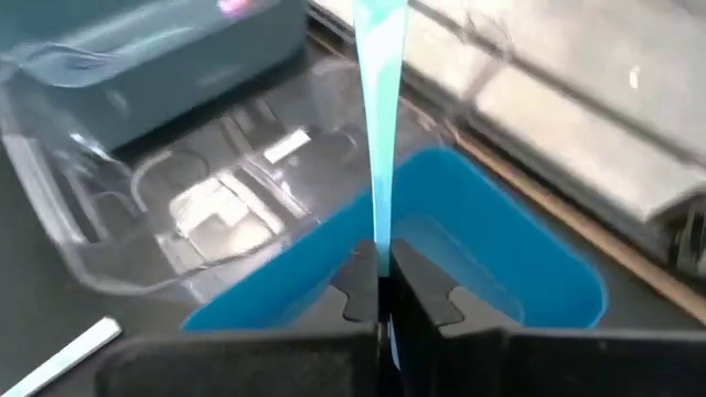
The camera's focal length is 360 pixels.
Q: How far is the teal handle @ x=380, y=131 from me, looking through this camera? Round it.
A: 10 cm.
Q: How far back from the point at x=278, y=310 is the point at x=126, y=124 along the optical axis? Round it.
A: 5 cm.
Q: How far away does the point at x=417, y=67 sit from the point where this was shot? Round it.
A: 33 cm.
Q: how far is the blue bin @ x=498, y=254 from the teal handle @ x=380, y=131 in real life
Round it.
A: 17 cm.
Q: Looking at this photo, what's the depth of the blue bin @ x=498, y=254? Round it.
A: 24 cm.
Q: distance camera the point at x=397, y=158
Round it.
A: 29 cm.
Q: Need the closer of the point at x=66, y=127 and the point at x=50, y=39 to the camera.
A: The point at x=66, y=127.
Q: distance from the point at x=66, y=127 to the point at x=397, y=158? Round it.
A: 24 cm.
